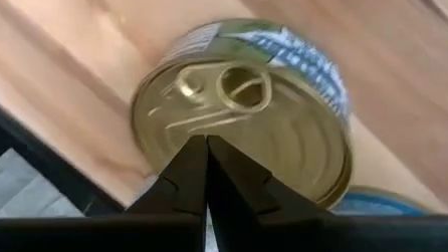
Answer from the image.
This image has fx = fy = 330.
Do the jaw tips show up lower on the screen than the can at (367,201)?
No.

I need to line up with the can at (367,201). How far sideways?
Looks like 8.0 centimeters to the right.

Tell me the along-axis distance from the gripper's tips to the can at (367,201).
3.1 centimeters from the fingertips.

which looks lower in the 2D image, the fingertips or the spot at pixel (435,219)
In the 2D image, the spot at pixel (435,219) appears lower than the fingertips.

